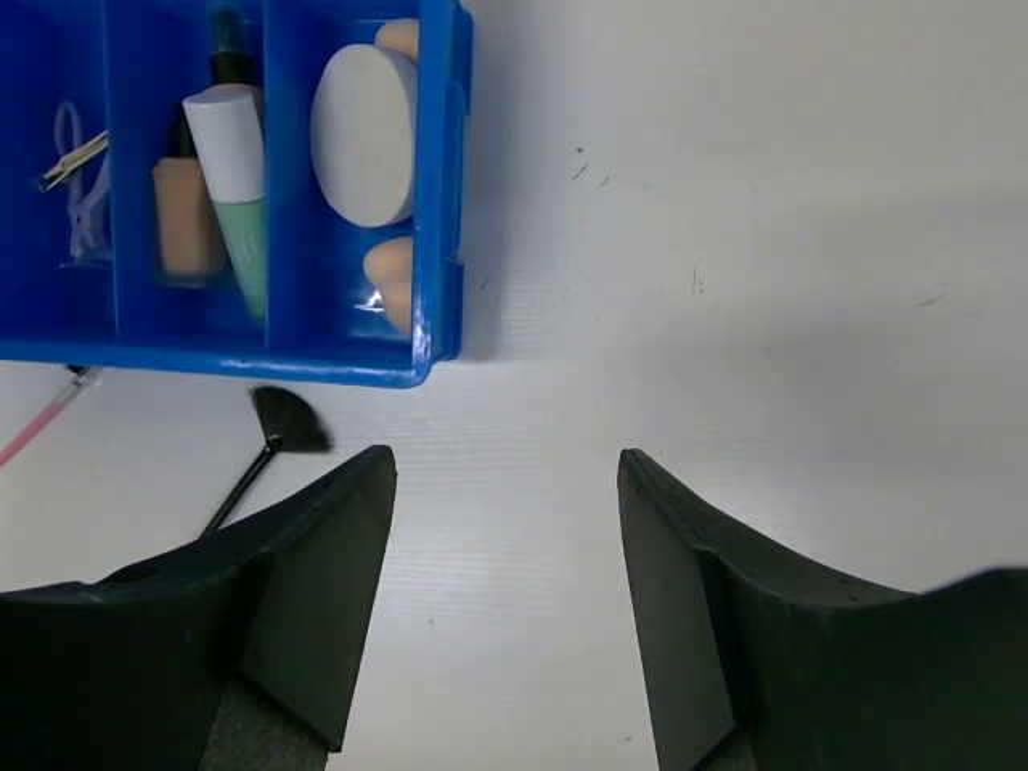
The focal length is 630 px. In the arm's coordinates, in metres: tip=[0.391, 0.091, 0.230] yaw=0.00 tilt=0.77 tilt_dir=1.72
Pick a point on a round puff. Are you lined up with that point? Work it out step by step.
Round puff: pixel (365, 134)
Where the gripper would land if lowered vertically: (573, 374)
Offset right in the image ≈ -0.101 m
Offset up in the image ≈ 0.123 m
Image right, in the arm's axes = (cos(yaw), sin(yaw)) = (cos(0.00), sin(0.00)) = (1.000, 0.000)
Image up, in the arm's axes = (-sin(yaw), cos(yaw)) = (0.000, 1.000)
Move = offset right · image right + offset up · image up = -0.101 · (1.000, 0.000) + 0.123 · (0.000, 1.000) = (-0.101, 0.123) m
Target = tip + move = (0.391, 0.091) + (-0.101, 0.123) = (0.290, 0.214) m
Length of the move = √((-0.101)² + 0.123²) = 0.159 m
Lined up (within 0.02 m)? 0.159 ≥ 0.02, so no
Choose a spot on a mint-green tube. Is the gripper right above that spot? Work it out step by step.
Mint-green tube: pixel (241, 193)
Where the gripper would land if lowered vertically: (573, 374)
Offset right in the image ≈ -0.157 m
Offset up in the image ≈ 0.092 m
Image right, in the arm's axes = (cos(yaw), sin(yaw)) = (cos(0.00), sin(0.00)) = (1.000, 0.000)
Image up, in the arm's axes = (-sin(yaw), cos(yaw)) = (0.000, 1.000)
Move = offset right · image right + offset up · image up = -0.157 · (1.000, 0.000) + 0.092 · (0.000, 1.000) = (-0.157, 0.092) m
Target = tip + move = (0.391, 0.091) + (-0.157, 0.092) = (0.234, 0.183) m
Length of the move = √((-0.157)² + 0.092²) = 0.182 m
Lined up (within 0.02 m)? 0.182 ≥ 0.02, so no
